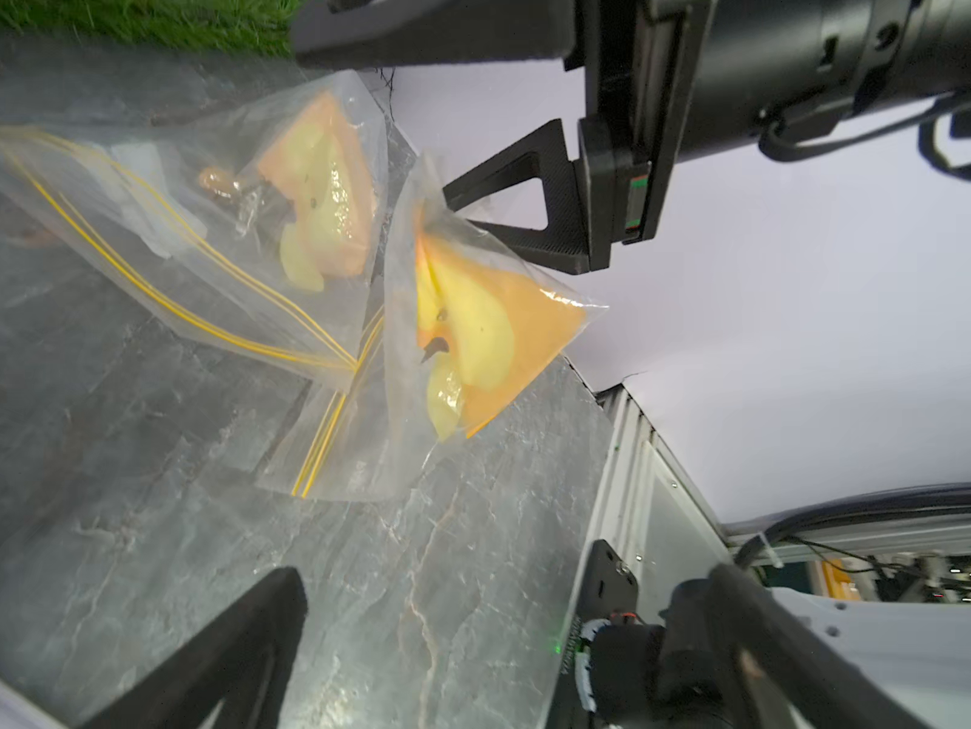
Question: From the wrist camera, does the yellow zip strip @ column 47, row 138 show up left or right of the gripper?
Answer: The answer is left.

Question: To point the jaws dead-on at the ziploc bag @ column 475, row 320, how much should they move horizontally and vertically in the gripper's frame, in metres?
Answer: Move the gripper 0.007 m left and 0.026 m up.

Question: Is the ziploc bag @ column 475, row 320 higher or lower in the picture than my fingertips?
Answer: The ziploc bag @ column 475, row 320 is higher in the picture.

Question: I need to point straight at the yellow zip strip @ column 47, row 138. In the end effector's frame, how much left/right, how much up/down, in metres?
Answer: You'd move 0.231 m left and 0.088 m up.

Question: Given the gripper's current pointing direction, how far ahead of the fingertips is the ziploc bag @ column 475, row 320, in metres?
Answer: About 0.094 m.

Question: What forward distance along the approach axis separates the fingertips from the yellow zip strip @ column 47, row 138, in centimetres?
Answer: 17.4 cm forward.

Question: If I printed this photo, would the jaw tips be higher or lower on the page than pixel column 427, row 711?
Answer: In the photo, the jaw tips appear higher than pixel column 427, row 711.

